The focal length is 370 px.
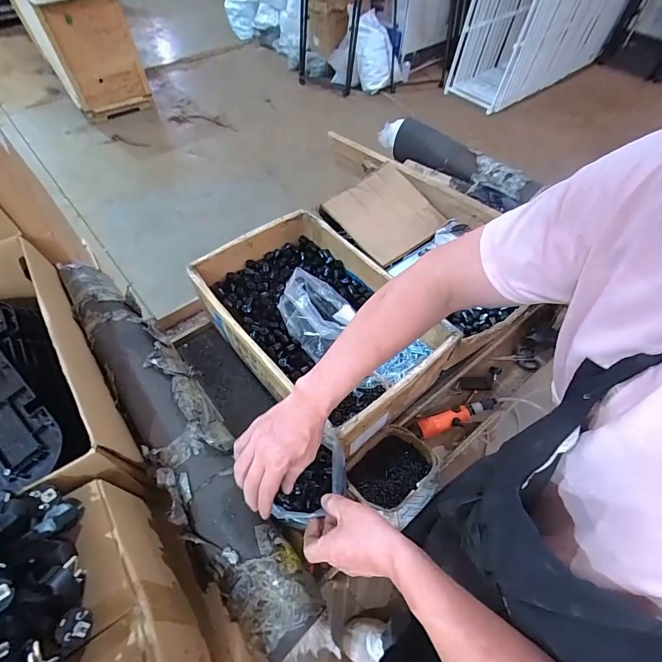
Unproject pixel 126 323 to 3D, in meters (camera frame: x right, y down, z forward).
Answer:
(-0.411, -0.015, 0.746)

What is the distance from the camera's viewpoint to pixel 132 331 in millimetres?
732

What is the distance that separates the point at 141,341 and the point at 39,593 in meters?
0.421

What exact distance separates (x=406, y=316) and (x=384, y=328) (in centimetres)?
3.2

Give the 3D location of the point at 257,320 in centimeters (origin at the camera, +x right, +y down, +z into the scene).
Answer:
(-17.5, -2.5, 88.2)

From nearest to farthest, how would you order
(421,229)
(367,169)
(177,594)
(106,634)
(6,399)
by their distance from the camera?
(106,634) < (177,594) < (6,399) < (421,229) < (367,169)

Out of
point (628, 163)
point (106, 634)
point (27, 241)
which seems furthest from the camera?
point (27, 241)

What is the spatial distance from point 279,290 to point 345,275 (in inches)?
6.89

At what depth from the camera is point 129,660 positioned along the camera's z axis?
41.1 cm

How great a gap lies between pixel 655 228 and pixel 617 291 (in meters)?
0.047

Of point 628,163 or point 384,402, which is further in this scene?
point 384,402

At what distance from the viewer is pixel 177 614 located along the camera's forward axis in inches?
19.78

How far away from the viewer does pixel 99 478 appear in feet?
1.726

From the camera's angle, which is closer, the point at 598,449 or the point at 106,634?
the point at 598,449

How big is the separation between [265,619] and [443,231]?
2.994 ft

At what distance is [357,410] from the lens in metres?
0.776

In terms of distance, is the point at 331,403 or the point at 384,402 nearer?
the point at 331,403

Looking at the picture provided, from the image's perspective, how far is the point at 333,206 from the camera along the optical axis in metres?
1.023

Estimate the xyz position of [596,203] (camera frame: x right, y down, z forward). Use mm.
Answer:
(204, -98, 286)

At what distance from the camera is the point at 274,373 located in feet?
2.290

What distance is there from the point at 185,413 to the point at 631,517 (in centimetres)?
57.7

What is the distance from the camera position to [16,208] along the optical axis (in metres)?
0.737

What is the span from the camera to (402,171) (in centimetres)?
106.4
